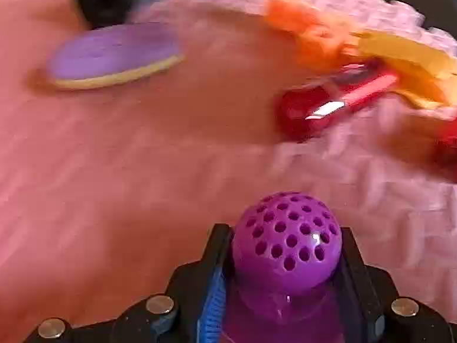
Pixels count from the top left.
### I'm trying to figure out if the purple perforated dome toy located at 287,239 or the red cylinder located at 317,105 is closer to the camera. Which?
The purple perforated dome toy

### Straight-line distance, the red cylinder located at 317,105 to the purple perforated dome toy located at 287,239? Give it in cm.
7.5 cm

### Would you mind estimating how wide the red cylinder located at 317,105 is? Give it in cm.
2.1 cm

